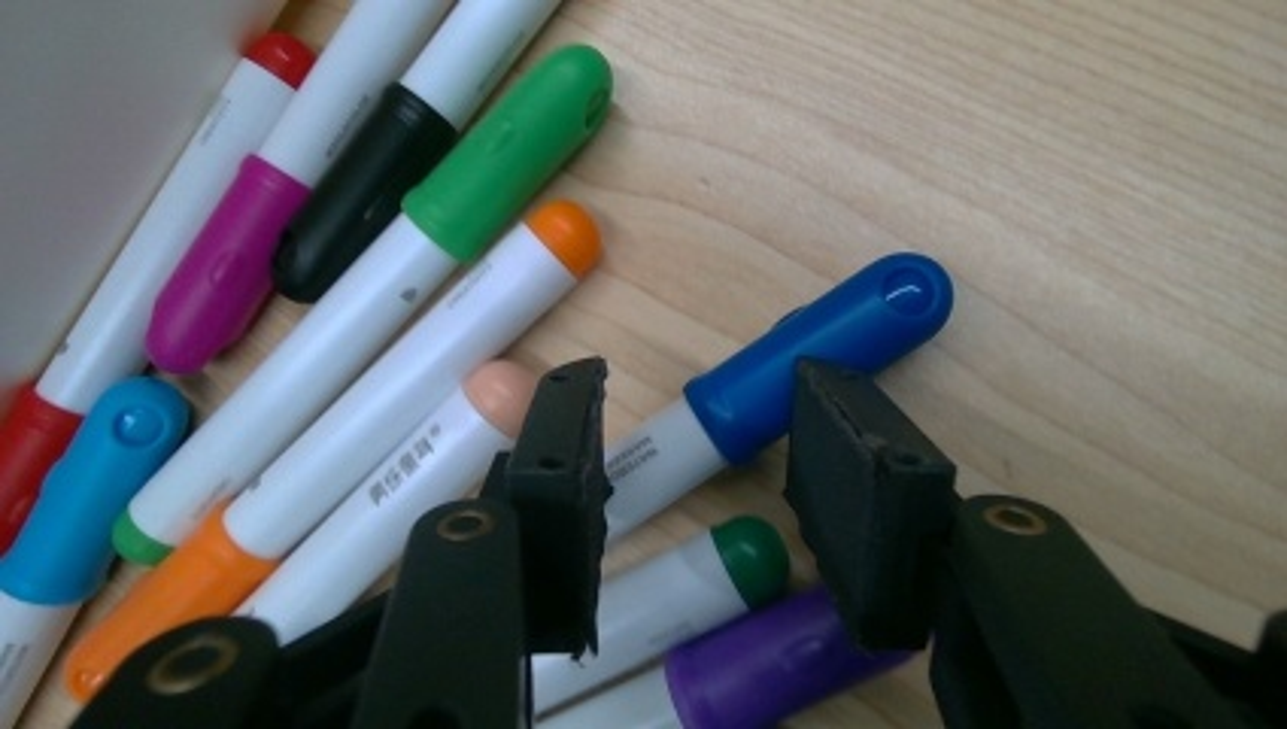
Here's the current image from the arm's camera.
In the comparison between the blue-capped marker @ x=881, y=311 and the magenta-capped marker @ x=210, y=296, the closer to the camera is the blue-capped marker.
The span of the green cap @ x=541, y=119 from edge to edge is 16 millimetres.
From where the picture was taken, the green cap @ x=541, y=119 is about 122 millimetres away.
